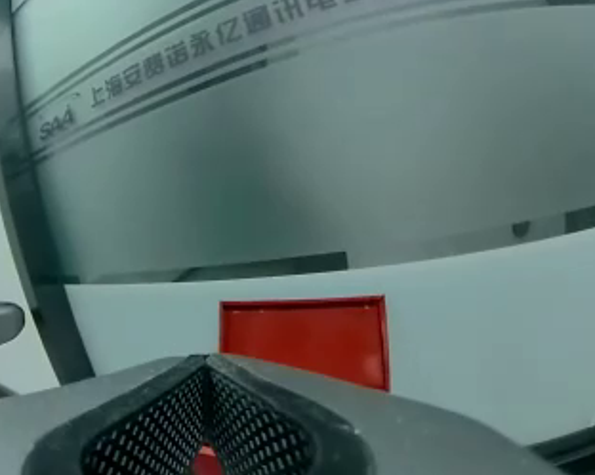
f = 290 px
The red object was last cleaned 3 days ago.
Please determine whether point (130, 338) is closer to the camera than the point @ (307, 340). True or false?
false
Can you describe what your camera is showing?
My dark gripper is at the bottom of the view, with a red, shallow, tray-like object on a white surface beyond it and frosted glass with Chinese lettering behind.
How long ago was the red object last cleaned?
3 days ago
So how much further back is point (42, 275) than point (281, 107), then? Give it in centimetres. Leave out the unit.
15.6
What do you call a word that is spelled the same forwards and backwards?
A palindrome
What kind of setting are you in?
I'm indoors, facing a frosted glass partition with a plain white surface in front of me.
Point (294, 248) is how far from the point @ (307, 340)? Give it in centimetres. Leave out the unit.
20.7
